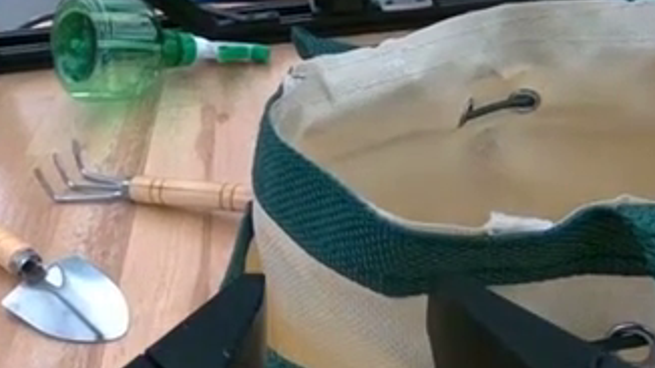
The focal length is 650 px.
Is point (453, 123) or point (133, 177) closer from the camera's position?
point (453, 123)

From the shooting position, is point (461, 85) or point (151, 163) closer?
point (461, 85)

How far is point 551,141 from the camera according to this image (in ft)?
0.746

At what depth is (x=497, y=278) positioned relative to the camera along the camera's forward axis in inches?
4.65

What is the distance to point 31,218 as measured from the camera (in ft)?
1.277

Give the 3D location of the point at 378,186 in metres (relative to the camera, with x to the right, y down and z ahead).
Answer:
(0.015, 0.001, 0.203)

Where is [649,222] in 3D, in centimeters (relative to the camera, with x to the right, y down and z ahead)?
(5.1, 0.6, 10.7)

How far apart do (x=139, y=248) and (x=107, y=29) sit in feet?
0.676

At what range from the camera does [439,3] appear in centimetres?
64.1

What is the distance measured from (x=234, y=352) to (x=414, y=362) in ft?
0.205

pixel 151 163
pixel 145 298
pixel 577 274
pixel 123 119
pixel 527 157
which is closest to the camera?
pixel 577 274

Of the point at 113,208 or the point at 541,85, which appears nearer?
the point at 541,85

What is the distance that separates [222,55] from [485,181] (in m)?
0.394

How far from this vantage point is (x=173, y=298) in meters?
0.321

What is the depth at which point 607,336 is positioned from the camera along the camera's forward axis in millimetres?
123

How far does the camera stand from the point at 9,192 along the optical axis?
0.416 meters

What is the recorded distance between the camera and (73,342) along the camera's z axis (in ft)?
0.974

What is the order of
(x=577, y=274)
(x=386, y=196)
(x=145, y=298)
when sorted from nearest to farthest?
(x=577, y=274) → (x=386, y=196) → (x=145, y=298)

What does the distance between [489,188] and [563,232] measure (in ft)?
0.360

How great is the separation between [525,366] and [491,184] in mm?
154

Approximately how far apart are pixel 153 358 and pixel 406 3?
0.609 m

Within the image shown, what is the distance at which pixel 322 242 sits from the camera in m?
0.124

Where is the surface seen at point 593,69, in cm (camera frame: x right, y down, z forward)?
(8.9, -3.8, 22.5)
